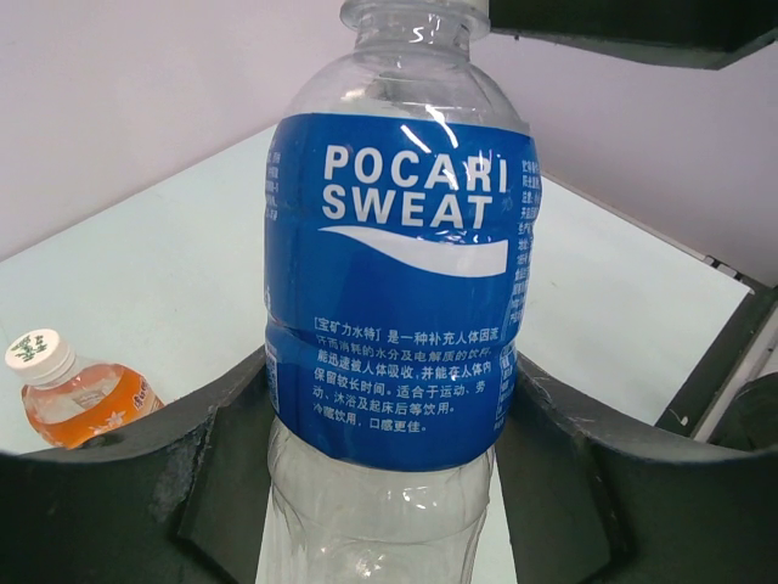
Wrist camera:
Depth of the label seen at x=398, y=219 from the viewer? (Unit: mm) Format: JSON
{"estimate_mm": 86}
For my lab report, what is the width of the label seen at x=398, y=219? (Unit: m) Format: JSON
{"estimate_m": 0.056}
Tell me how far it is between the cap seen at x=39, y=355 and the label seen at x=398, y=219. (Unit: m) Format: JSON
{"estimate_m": 0.278}
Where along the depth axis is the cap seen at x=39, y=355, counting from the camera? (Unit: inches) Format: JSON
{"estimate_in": 10.6}
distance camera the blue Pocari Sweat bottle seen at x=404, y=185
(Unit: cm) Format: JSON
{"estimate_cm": 8.4}
